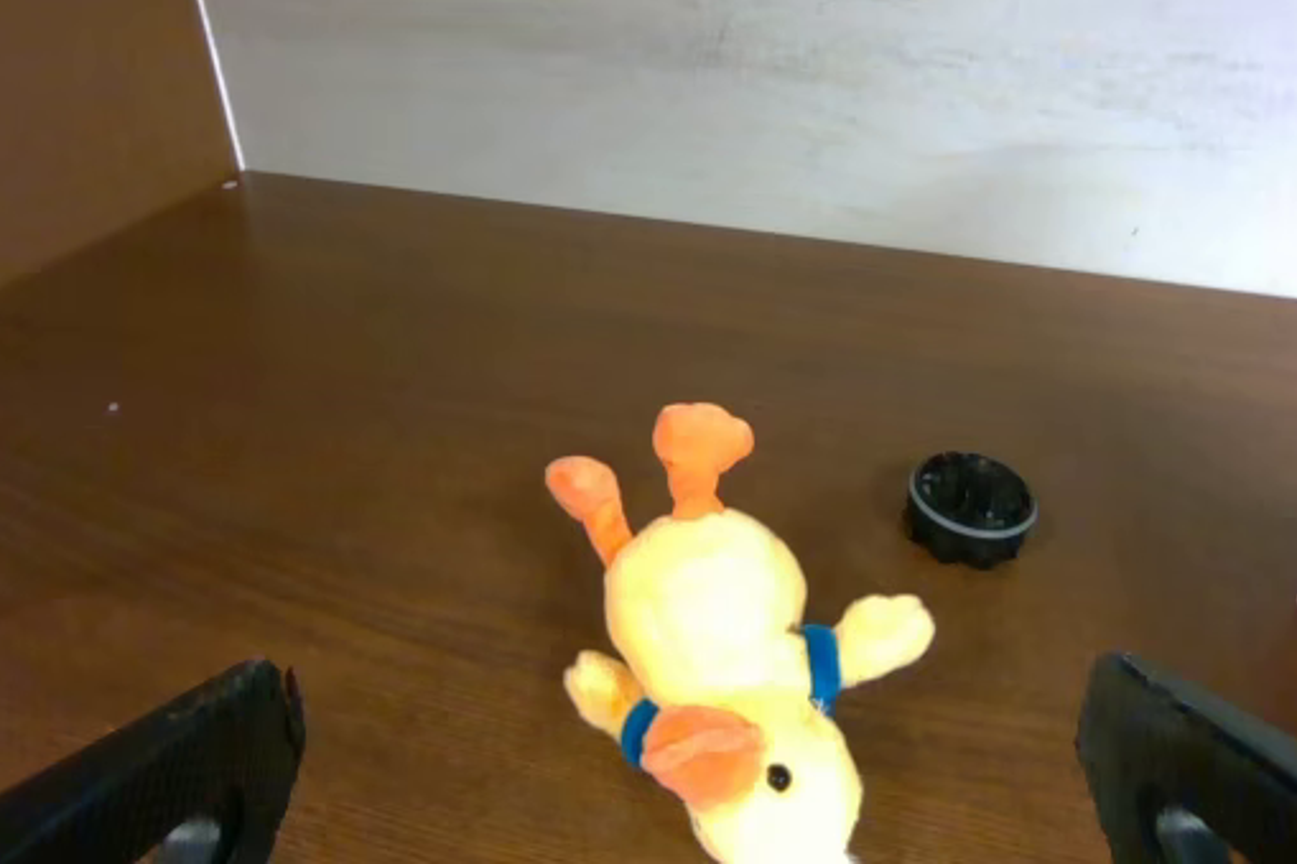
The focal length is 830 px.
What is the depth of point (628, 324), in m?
0.504
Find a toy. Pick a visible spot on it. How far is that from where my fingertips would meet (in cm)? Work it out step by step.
Where the fingertips would meet: at (689, 700), depth: about 9.5 cm
Toy: at (712, 707), depth: about 23.2 cm
Ahead = object depth - fingertip depth = 23.2 - 9.5 = 13.7 cm
Right of the fingertips: about 0.5 cm
Down from the fingertips: about 5.0 cm
Straight-line distance = sqrt(ahead^2 + right^2 + down^2) = sqrt(13.7^2 + 0.5^2 + 5.0^2) = 14.6 cm
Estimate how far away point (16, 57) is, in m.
0.509
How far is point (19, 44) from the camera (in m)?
0.510
